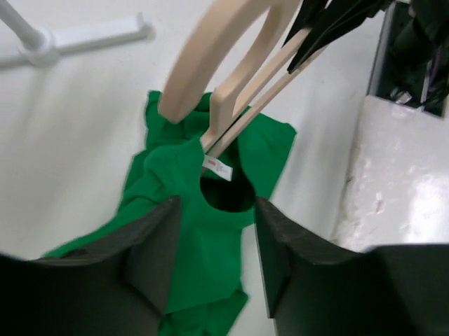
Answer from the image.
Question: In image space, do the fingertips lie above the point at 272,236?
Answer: yes

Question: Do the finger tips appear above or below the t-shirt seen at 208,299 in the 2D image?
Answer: above

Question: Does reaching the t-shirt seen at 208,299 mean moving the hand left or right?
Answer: left

